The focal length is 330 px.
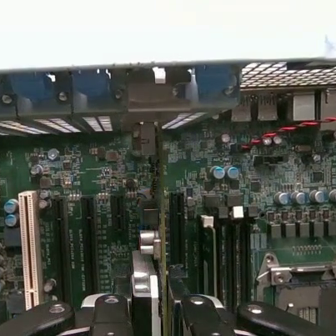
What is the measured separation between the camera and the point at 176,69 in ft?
0.39

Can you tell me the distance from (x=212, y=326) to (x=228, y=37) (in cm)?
7.6

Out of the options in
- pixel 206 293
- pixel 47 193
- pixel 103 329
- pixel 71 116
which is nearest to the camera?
pixel 103 329

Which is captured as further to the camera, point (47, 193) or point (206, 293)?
point (206, 293)

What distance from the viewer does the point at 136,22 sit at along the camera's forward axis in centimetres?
7.9

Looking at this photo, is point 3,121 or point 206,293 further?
point 206,293

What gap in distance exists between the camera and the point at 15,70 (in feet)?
0.25

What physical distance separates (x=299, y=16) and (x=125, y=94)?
60 millimetres

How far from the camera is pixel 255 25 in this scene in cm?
8.3

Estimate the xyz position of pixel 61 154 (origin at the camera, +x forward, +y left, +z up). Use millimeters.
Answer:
(222, 74, 9)

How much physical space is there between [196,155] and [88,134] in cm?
7.7

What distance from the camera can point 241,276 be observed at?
0.24 m

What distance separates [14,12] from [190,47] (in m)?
0.04

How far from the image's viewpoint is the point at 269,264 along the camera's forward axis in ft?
0.81

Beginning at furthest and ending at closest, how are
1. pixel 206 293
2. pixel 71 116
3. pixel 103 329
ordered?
pixel 206 293 → pixel 71 116 → pixel 103 329

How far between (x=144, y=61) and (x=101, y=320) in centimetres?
7.1

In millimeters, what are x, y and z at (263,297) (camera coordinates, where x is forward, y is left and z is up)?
(245, -69, -94)

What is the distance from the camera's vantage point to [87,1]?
0.253 ft

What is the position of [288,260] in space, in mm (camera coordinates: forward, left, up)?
(248, -87, -68)

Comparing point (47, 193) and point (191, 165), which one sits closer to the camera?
point (47, 193)

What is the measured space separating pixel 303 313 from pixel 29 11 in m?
0.26

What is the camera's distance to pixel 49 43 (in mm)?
76

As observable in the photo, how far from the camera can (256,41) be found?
84 mm
